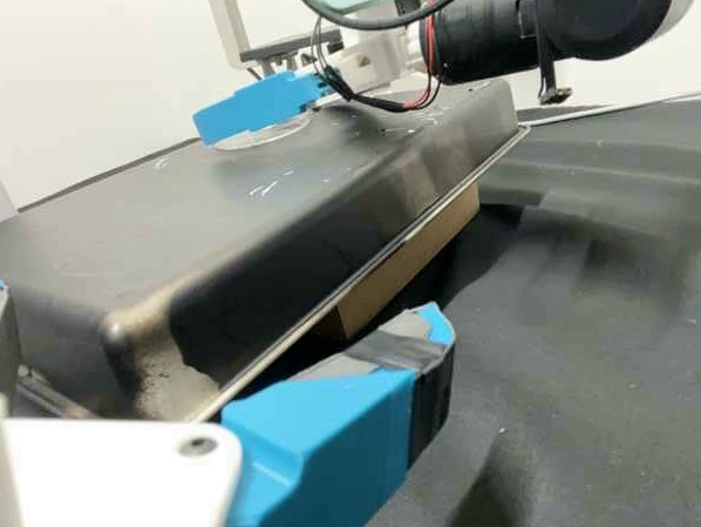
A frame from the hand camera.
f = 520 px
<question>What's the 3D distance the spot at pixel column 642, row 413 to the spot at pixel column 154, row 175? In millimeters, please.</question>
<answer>It's about 343 millimeters.</answer>
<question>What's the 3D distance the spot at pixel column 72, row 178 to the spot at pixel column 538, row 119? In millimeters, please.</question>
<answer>It's about 967 millimeters.</answer>
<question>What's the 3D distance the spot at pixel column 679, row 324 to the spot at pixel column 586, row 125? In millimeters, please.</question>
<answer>It's about 384 millimeters.</answer>
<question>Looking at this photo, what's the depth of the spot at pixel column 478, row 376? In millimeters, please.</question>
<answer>The camera is 281 millimeters from the spot at pixel column 478, row 376.</answer>
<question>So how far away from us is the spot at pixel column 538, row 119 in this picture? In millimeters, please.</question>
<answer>Estimated at 674 millimeters.</answer>
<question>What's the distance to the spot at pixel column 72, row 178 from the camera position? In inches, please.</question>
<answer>Roughly 45.3 inches.</answer>
